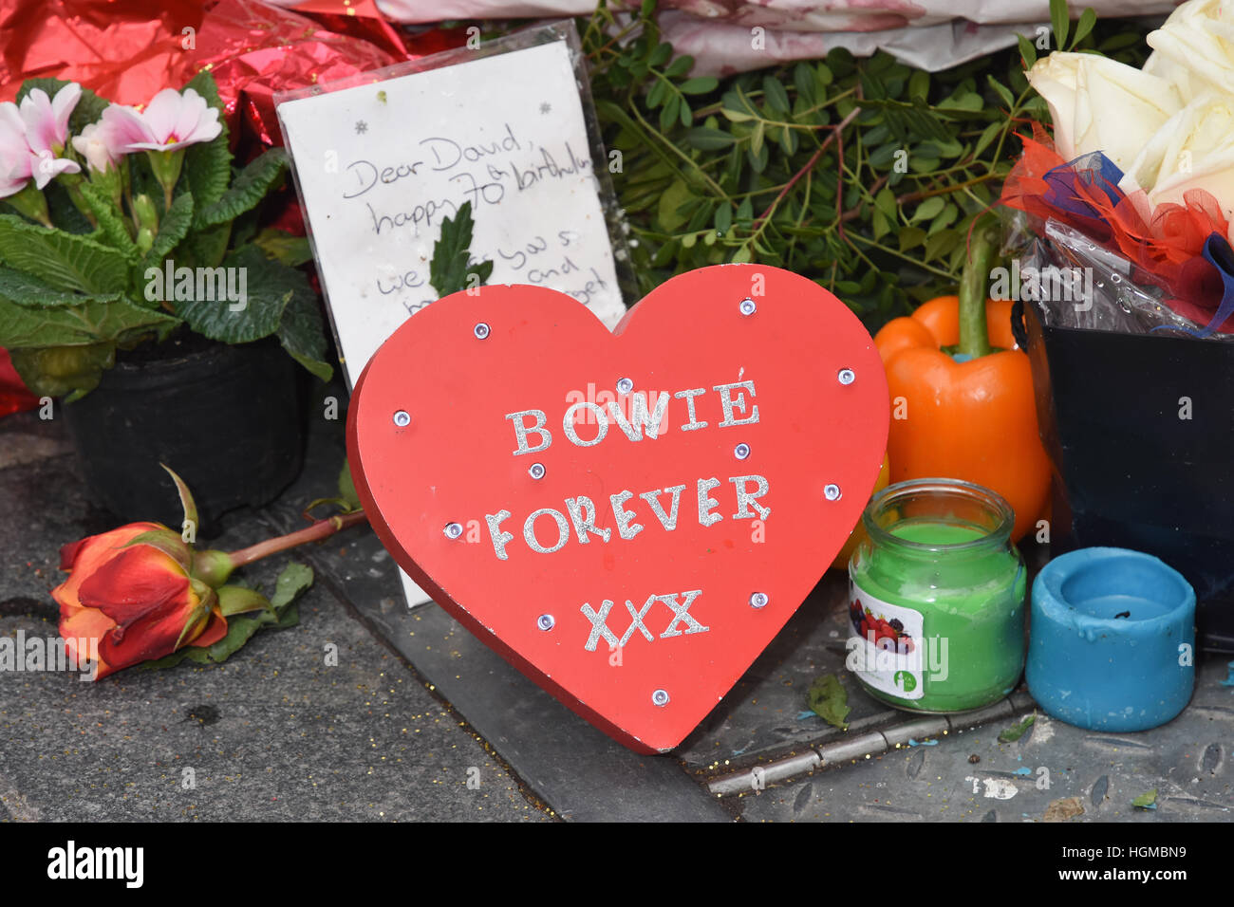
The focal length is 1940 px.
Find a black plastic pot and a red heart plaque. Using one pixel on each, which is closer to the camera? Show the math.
Black plastic pot: pixel (190, 432), depth ~ 87.6 cm
Red heart plaque: pixel (625, 479), depth ~ 71.9 cm
Comparison: 71.9 < 87.6
Closer to the camera: red heart plaque
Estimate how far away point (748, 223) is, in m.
0.876
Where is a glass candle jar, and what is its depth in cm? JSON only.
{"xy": [936, 598], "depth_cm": 72.9}
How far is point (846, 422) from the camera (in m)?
0.732
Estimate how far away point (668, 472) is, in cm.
72.3
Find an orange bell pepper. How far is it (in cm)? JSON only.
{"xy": [965, 394], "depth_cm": 81.8}
